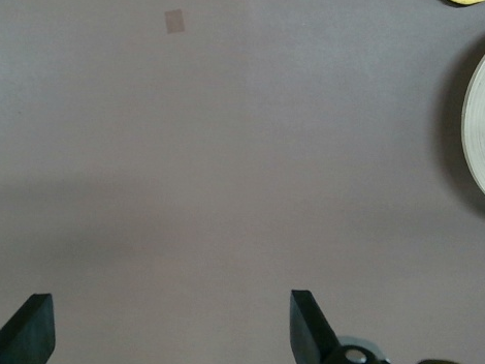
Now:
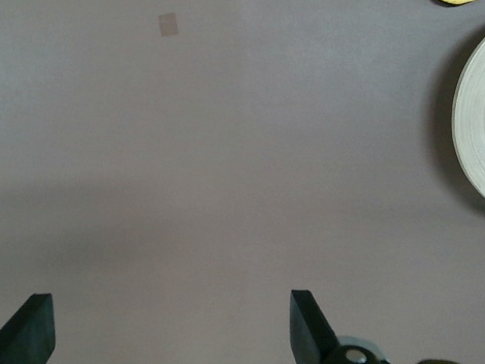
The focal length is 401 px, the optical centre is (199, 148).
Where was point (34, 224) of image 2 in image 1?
[36, 221]
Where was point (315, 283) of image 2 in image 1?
[317, 284]
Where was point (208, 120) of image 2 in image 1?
[213, 118]
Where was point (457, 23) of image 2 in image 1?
[466, 24]
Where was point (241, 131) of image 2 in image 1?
[247, 130]
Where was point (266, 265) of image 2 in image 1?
[269, 265]
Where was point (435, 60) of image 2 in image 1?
[444, 61]
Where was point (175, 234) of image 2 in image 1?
[178, 233]
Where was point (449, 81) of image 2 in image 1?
[457, 82]
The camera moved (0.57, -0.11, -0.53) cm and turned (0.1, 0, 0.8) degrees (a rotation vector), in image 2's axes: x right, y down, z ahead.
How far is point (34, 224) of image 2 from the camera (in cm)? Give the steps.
In image 1: (36, 221)
Lens distortion: small
With the camera's turn undone = (36, 221) rotated by (-0.1, 0, -0.8) degrees = (37, 224)
Disparity in x = 37 − 34 = 3 px, too small to triangulate
Depth by eye ≈ 57.7 cm
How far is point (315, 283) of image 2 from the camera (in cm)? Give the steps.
In image 1: (317, 284)
Lens distortion: small
With the camera's turn undone = (317, 284) rotated by (-0.1, 0, -0.8) degrees = (319, 283)
Disparity in x = 319 − 315 = 4 px, too small to triangulate
Depth by eye ≈ 58.2 cm
